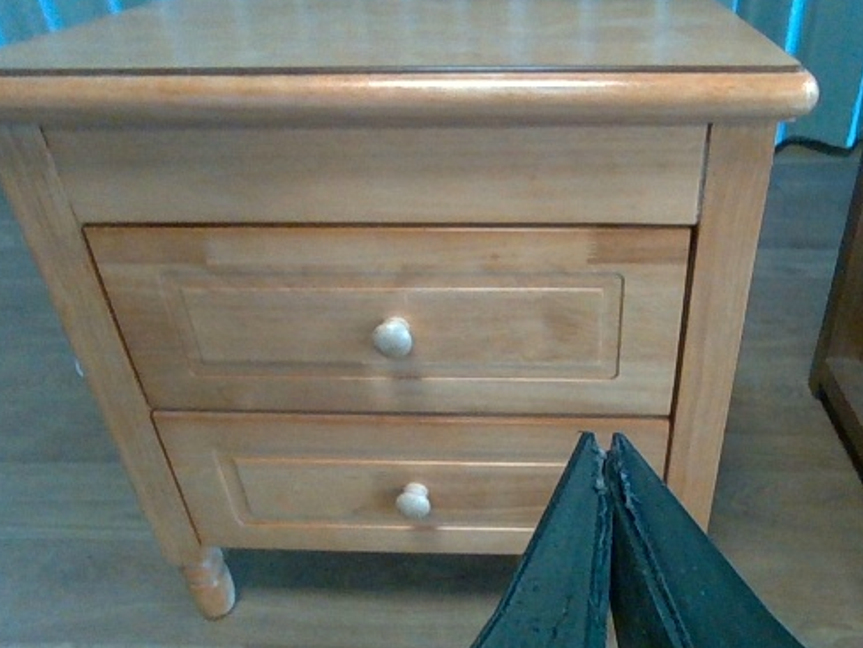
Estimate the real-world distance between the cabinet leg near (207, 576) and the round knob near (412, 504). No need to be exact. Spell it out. Twenty-three centimetres.
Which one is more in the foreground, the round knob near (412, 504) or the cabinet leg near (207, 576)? The round knob.
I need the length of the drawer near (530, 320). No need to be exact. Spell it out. Thirty-seven centimetres.
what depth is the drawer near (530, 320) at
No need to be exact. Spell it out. Forty-five centimetres.
